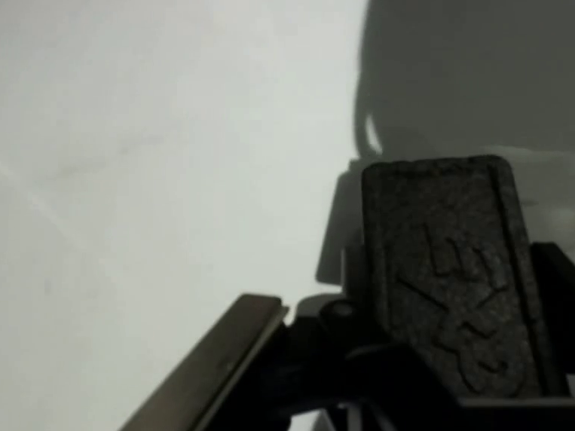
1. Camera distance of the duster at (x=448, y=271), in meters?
0.15 meters
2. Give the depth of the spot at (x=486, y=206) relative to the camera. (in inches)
6 inches
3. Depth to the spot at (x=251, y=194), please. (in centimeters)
25 centimeters
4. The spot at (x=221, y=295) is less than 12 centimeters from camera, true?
no
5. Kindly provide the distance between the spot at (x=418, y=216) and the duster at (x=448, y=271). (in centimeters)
2 centimeters
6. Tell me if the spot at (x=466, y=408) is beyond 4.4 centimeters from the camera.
yes
